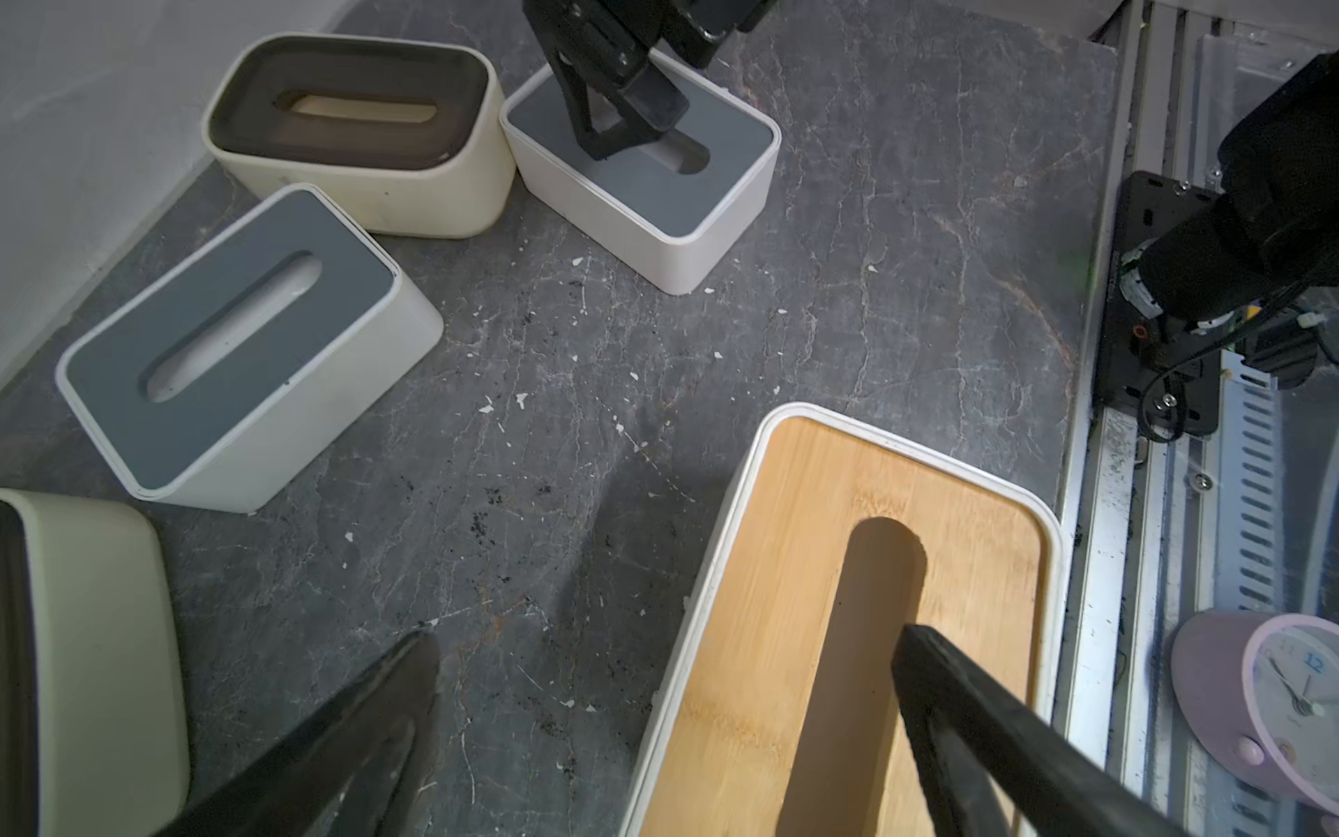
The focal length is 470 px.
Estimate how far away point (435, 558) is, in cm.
29.5
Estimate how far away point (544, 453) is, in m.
0.32
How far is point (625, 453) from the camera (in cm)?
31.5
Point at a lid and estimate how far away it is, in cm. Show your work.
Location: (360, 102)
Opposite edges: (222, 91), (477, 112)
Size in pixels = √((477 − 222)² + (112 − 91)²) = 256 px
Physical size ≈ 18.7 cm
Depth = focal length × physical size ÷ size in pixels = 470 × 18.7 ÷ 256 = 34.3 cm
